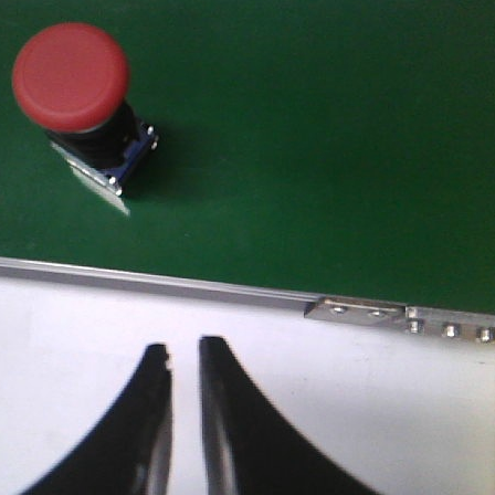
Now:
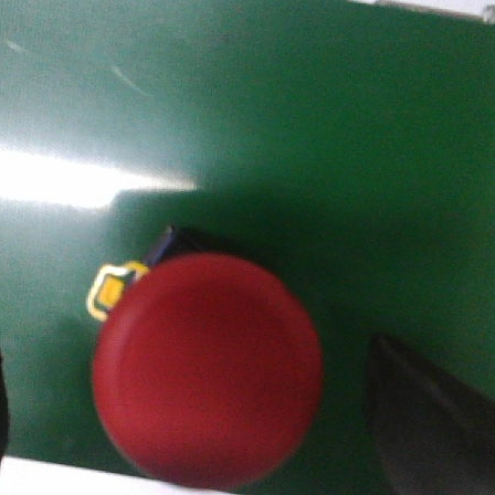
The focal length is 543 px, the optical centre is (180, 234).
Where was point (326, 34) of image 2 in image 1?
[316, 5]
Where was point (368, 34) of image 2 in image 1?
[343, 2]
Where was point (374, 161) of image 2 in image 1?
[356, 75]
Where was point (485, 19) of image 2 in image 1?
out of view
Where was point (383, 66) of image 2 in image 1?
[355, 19]
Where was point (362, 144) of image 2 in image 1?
[347, 65]
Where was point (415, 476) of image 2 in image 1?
on the gripper
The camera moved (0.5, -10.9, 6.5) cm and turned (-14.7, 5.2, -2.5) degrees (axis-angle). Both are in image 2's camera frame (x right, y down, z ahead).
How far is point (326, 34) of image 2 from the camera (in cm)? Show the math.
In image 1: (316, 5)
Lens distortion: small
Without the rotation = (316, 5) rotated by (14.7, -5.2, 2.5) degrees = (296, -170)
Shift in y = -170 - 34 = -204 px
Pixels from centre = -170 - 234 = -404 px
Depth = (focal length * move down - pixels from centre * move ahead) / shift = (543 * (-10.9) - (-404) * 6.5) / (-204) = (-5918.7 - (-2626)) / (-204) = -3292.7 / (-204) = 16.1 cm
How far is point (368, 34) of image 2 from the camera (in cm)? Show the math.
In image 1: (343, 2)
Lens distortion: small
Without the rotation = (343, 2) rotated by (14.7, -5.2, 2.5) degrees = (326, -170)
Shift in y = -170 - 34 = -204 px
Pixels from centre = -170 - 234 = -404 px
Depth = (focal length * move down - pixels from centre * move ahead) / shift = (543 * (-10.9) - (-404) * 6.5) / (-204) = (-5918.7 - (-2626)) / (-204) = -3292.7 / (-204) = 16.1 cm
